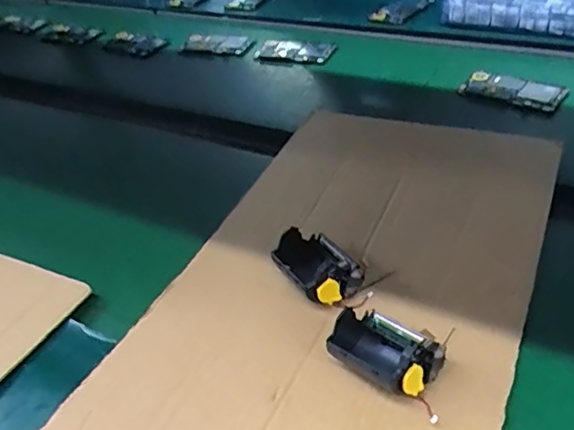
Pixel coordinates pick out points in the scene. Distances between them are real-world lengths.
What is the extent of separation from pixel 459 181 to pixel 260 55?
40.4cm

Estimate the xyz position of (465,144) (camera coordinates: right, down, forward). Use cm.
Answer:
(18.4, -7.3, 57.8)

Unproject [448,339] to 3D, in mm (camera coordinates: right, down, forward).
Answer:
(123, 95, 427)

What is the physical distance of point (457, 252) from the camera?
1.616 feet

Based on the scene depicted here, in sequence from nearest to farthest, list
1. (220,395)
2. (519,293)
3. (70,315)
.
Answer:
1. (220,395)
2. (519,293)
3. (70,315)

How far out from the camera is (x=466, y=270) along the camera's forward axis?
0.478 meters

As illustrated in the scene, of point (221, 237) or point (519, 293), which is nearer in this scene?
point (519, 293)

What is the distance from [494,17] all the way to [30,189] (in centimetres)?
75.3

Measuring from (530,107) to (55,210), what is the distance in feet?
2.255

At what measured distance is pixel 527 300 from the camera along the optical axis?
449 millimetres

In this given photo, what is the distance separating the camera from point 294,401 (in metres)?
0.399

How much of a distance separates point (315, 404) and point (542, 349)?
176mm

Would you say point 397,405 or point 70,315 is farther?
point 70,315

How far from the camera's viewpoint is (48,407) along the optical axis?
441mm

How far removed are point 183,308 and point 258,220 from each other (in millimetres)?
118

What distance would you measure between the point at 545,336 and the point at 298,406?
7.69 inches

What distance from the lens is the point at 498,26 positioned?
0.810 m

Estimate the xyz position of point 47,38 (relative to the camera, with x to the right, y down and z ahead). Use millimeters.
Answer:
(-444, -328, 1065)

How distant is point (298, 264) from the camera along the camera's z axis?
49.8cm

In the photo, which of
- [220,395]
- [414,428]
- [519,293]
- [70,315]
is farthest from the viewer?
[70,315]

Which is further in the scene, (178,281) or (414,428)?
(178,281)

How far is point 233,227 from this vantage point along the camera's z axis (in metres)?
0.555

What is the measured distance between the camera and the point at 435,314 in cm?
45.1
